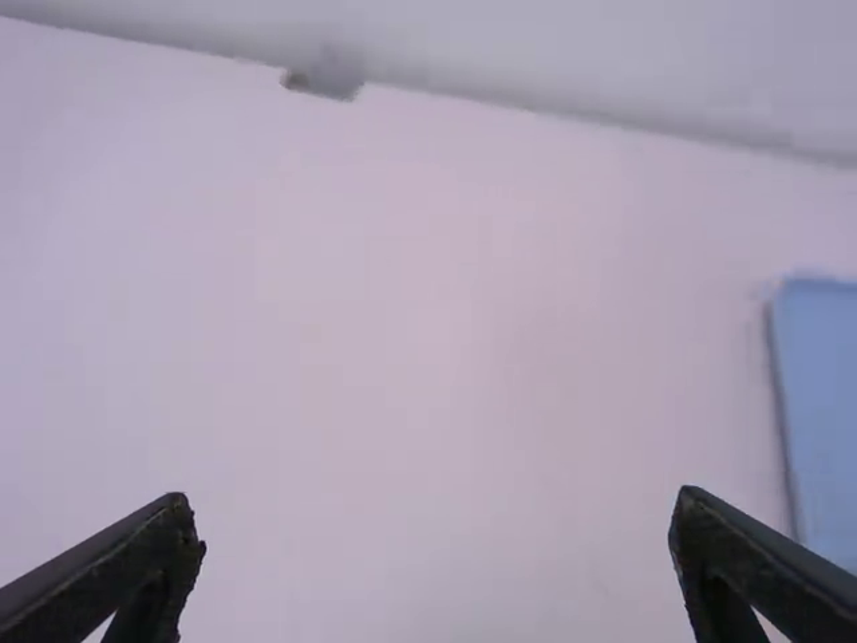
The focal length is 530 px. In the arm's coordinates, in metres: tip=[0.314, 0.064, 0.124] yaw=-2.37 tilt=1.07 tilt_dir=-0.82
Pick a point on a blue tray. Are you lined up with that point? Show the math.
Blue tray: at (824, 403)
Spot straight below the gripper: (424, 623)
Error right in the image ≈ 0.225 m
Error up in the image ≈ 0.106 m
Image right, in the arm's axes = (cos(yaw), sin(yaw)) = (cos(-2.37), sin(-2.37)) = (-0.717, -0.697)
Image up, in the arm's axes = (-sin(yaw), cos(yaw)) = (0.697, -0.717)
Move = error right × image right + error up × image up = 0.225 × (-0.717, -0.697) + 0.106 × (0.697, -0.717) = (-0.087, -0.233) m
Target = tip + move = (0.314, 0.064) + (-0.087, -0.233) = (0.227, -0.169) m
Distance to move = √((-0.087)² + (-0.233)²) = 0.249 m
Lined up (within 0.02 m)? 0.249 ≥ 0.02, so no
